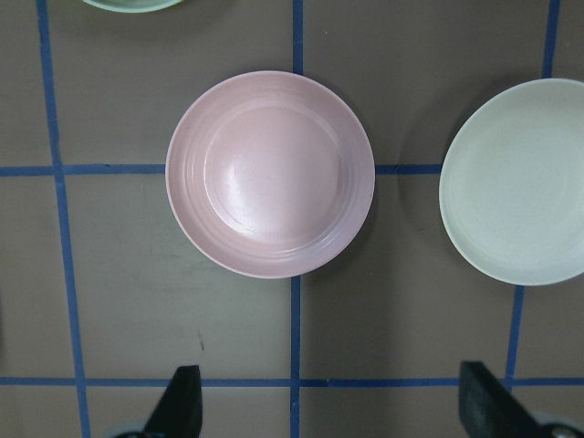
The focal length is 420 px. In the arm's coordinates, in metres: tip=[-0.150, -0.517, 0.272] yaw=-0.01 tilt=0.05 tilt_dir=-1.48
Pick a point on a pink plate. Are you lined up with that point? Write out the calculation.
Pink plate: at (270, 169)
Where the gripper would land: (306, 229)
Offset right in the picture ≈ -0.036 m
Offset up in the picture ≈ 0.065 m
Picture right, in the arm's axes = (cos(yaw), sin(yaw)) = (cos(-0.01), sin(-0.01)) = (1.000, -0.010)
Picture up, in the arm's axes = (-sin(yaw), cos(yaw)) = (0.010, 1.000)
Move = offset right × picture right + offset up × picture up = -0.036 × (1.000, -0.010) + 0.065 × (0.010, 1.000) = (-0.035, 0.065) m
New position = tip + move = (-0.150, -0.517) + (-0.035, 0.065) = (-0.185, -0.452) m
Length of the move = √((-0.035)² + 0.065²) = 0.074 m
Lined up (within 0.02 m)? 0.074 ≥ 0.02, so no
